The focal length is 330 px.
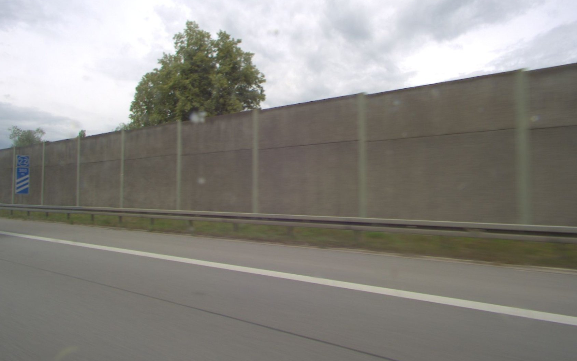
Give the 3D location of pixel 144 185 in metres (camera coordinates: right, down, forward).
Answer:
(-6.69, 0.22, 15.33)

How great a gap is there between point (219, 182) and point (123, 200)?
620cm

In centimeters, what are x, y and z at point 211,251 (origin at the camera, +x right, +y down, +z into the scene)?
(-182, 162, 787)

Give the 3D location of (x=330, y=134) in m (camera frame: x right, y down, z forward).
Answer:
(1.36, -1.41, 10.83)

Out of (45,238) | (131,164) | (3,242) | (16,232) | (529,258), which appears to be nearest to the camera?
(529,258)

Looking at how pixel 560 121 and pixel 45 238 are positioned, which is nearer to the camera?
pixel 560 121

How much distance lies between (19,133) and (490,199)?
57287mm

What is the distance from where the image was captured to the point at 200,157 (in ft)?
44.5

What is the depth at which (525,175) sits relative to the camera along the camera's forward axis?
8.27 meters

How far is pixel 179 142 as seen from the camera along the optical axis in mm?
14297

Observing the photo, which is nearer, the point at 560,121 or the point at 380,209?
the point at 560,121

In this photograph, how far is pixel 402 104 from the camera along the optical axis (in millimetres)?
9780

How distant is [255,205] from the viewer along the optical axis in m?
12.1

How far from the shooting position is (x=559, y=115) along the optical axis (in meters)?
8.03

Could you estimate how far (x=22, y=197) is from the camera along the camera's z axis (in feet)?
70.8

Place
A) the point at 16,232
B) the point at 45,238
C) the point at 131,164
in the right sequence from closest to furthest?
1. the point at 45,238
2. the point at 16,232
3. the point at 131,164

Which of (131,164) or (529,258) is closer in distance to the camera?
(529,258)

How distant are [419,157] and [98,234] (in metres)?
10.2

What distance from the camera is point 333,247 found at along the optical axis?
335 inches

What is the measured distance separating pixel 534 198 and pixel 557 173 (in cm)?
70

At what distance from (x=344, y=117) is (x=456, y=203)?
402 centimetres

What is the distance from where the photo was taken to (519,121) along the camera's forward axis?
27.5 feet

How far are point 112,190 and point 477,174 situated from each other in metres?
15.8
